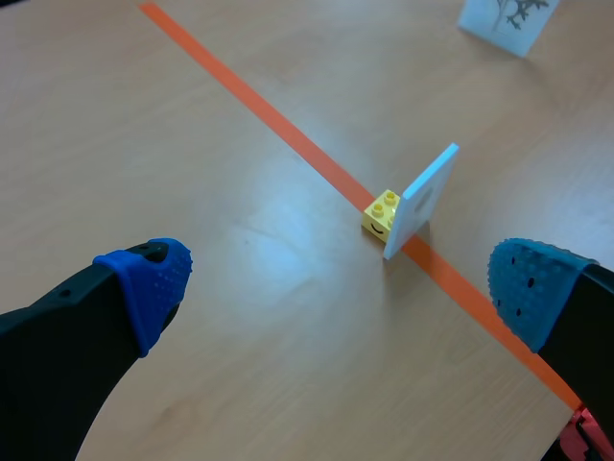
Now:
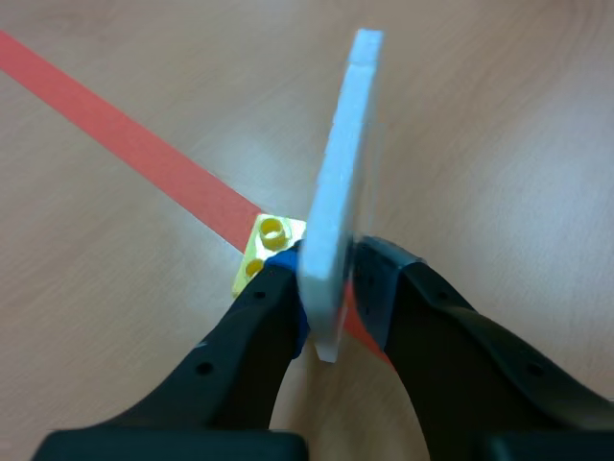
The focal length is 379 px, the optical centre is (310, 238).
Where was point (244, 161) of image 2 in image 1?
[357, 161]
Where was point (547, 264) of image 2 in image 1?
[493, 233]
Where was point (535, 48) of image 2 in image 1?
[520, 126]
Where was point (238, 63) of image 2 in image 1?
[357, 108]
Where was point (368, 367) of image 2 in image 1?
[405, 257]
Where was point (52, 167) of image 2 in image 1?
[262, 147]
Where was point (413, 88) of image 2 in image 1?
[448, 138]
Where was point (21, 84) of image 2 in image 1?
[242, 99]
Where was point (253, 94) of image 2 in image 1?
[364, 127]
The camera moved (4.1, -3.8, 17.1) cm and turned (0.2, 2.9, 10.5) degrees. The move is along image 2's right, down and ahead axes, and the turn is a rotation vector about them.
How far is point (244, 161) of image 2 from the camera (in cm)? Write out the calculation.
Same point in image 1: (357, 161)
Lens distortion: small
Corrected for the turn = (357, 161) rotated by (-0.2, -2.9, -10.5) degrees = (323, 157)
Disparity in x = 323 − 244 = 79 px
Pixels from centre = 323 − 310 = 13 px
Depth = (focal length × move right − pixels from centre × move ahead) / disparity = (379 × 4.1 − 13 × 17.1) / 79 = (1553.9 − 222.3) / 79 = 1331.6 / 79 = 16.9 cm
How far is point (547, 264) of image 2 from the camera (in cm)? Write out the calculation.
Same point in image 1: (493, 233)
Lens distortion: small
Corrected for the turn = (493, 233) rotated by (-0.2, -2.9, -10.5) degrees = (466, 204)
Disparity in x = 466 − 547 = -81 px
Pixels from centre = 466 − 310 = 156 px
Depth = (focal length × move right − pixels from centre × move ahead) / disparity = (379 × 4.1 − 156 × 17.1) / (-81) = (1553.9 − 2667.6) / (-81) = -1113.7 / (-81) = 13.7 cm
